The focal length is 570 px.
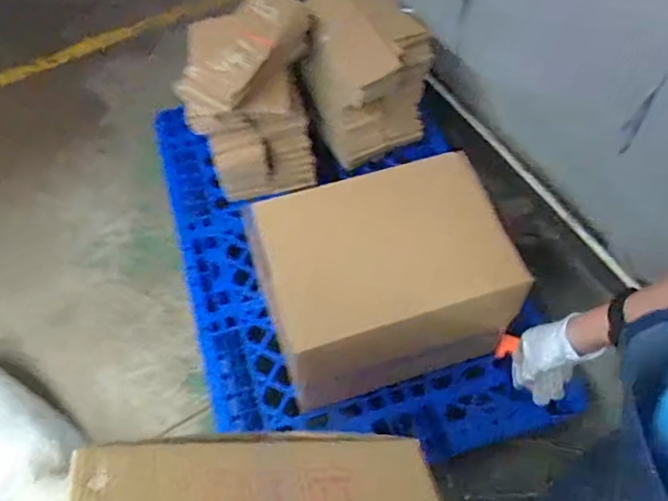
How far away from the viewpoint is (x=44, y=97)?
236.6 centimetres

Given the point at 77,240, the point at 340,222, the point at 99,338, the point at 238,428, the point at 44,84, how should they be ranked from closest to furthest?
the point at 340,222 → the point at 238,428 → the point at 99,338 → the point at 77,240 → the point at 44,84

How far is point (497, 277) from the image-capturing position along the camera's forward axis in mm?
1078

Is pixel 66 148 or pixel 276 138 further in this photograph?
pixel 66 148

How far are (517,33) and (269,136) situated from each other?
2.634 ft

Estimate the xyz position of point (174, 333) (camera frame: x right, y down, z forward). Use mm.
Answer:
(-457, 239, 1637)

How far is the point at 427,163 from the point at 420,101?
1.813 feet

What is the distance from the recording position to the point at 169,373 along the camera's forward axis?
1573 millimetres

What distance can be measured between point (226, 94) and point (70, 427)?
35.56 inches

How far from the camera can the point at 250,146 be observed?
5.108 ft

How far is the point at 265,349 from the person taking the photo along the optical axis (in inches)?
55.13

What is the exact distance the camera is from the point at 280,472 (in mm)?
565

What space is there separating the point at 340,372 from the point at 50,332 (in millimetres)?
850

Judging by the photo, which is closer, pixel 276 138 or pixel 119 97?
pixel 276 138

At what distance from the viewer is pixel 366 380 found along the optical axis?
1.360m

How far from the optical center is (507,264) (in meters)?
1.084

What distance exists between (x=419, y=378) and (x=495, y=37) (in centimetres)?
107.6

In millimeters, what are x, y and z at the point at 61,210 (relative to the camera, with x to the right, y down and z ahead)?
(-928, -138, 1942)

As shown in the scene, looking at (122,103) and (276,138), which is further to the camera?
(122,103)

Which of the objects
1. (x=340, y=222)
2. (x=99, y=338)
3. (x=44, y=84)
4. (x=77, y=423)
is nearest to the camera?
(x=340, y=222)

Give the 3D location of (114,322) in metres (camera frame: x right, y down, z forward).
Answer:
(-0.638, 0.209, 1.657)

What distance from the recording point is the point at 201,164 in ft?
5.965

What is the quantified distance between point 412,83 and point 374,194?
0.594 meters
